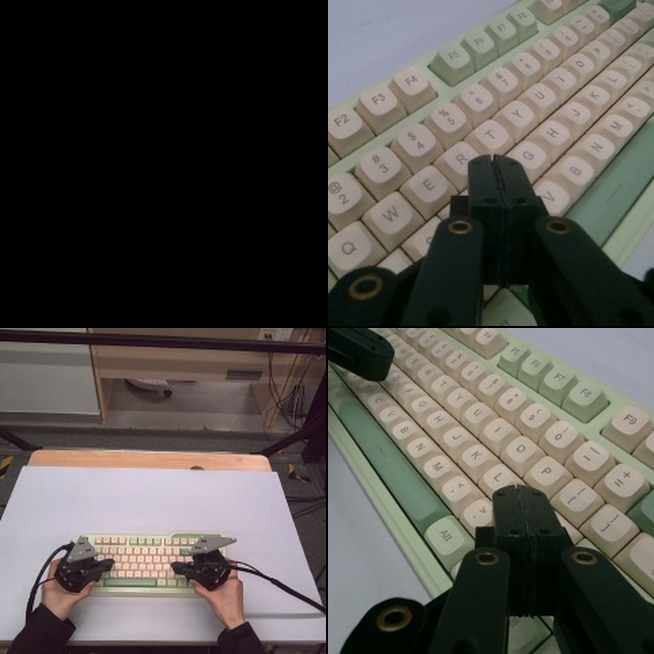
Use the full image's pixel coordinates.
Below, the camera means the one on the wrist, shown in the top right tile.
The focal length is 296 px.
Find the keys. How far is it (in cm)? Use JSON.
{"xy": [411, 145], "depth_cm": 12.7}
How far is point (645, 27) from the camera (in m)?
0.196
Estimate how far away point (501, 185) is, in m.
0.083
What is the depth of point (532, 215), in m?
0.075
